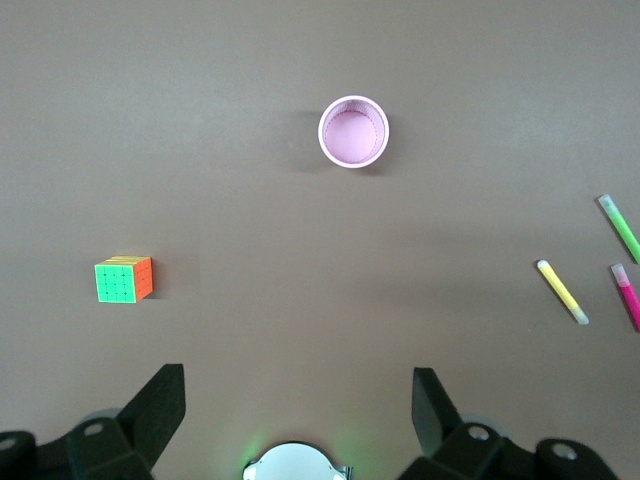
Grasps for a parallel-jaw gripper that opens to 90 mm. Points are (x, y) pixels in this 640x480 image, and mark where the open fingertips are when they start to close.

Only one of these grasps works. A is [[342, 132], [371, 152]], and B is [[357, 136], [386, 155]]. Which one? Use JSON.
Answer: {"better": "B", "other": "too_narrow"}

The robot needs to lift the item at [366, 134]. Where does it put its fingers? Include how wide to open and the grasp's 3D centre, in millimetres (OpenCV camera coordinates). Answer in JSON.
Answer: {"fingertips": [[355, 92], [356, 145]], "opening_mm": 68, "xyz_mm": [44, -166, 515]}

